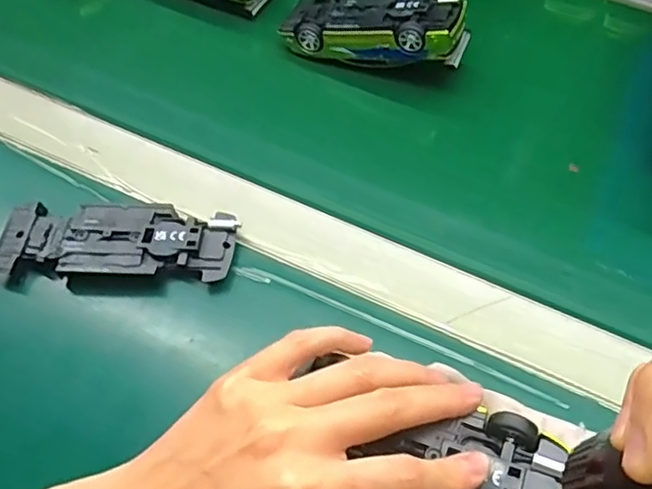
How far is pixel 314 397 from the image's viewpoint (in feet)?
0.736

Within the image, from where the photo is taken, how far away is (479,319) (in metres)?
0.325

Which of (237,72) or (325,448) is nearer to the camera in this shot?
(325,448)

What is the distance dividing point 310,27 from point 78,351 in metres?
0.260

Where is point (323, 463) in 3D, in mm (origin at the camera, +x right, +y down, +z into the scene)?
(-1, 73, 204)

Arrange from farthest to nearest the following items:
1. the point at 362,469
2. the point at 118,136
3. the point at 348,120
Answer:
the point at 348,120 > the point at 118,136 > the point at 362,469

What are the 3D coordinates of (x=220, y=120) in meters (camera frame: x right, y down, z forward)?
(-0.094, -0.112, 0.565)

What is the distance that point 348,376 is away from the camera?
23.0 cm

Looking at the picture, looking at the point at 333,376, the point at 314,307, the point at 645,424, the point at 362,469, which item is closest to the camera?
the point at 645,424

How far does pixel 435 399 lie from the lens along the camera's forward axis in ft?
0.756

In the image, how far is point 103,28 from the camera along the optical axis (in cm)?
53.6

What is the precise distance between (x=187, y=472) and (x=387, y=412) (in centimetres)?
7.3

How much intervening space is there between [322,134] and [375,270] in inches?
10.05

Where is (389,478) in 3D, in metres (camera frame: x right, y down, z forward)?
(0.022, 0.080, 0.204)

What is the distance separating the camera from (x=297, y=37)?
43.7 cm

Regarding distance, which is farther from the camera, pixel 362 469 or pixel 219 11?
pixel 219 11

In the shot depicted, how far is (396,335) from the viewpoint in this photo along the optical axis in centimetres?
32.3

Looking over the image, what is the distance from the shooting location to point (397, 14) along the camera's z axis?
16.08 inches

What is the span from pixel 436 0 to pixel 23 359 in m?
0.329

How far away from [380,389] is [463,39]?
28.4 centimetres

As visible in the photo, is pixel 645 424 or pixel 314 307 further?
pixel 314 307

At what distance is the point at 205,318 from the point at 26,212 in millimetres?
119

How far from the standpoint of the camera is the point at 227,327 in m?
0.330
